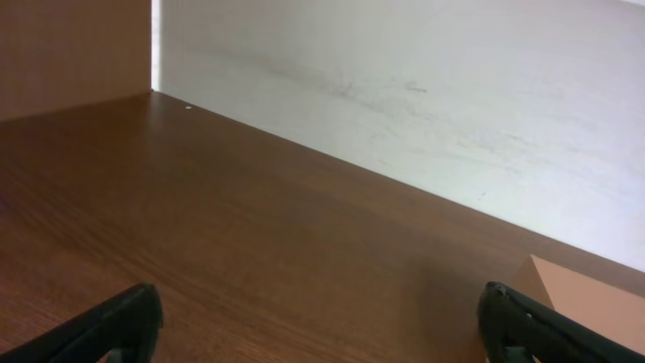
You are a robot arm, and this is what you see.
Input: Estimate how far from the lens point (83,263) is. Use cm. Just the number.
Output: 29.2
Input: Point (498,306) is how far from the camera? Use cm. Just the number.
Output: 8.6
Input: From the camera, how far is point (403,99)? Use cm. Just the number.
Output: 57.4
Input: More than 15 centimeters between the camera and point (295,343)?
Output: Yes.
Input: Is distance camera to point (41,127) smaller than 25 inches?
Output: Yes.
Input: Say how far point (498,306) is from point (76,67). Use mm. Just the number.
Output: 669
